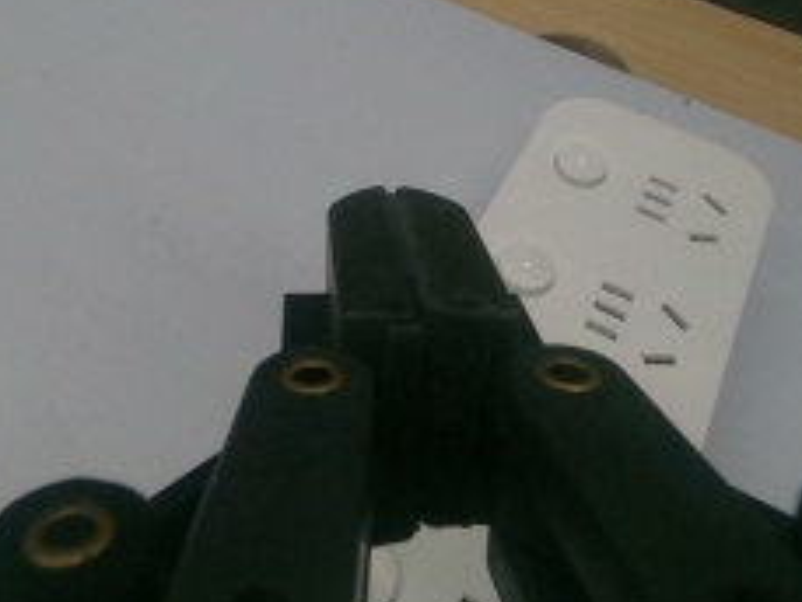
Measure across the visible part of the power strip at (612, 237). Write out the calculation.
Physical size ≈ 6.4 cm
Endpoints: (510, 176), (741, 314)
Size in the image = √((741 - 510)² + (314 - 176)²) = 269 px
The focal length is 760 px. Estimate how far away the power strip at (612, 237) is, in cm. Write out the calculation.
Distance from the camera = focal length · physical size / size in the image = 760 · 6.4 / 269 = 18.1 cm
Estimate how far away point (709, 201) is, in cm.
20.1
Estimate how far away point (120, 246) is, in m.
0.226
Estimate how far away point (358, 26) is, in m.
0.292
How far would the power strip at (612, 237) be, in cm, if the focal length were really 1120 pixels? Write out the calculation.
Distance from the camera = focal length · physical size / size in the image = 1120 · 6.4 / 269 = 26.6 cm
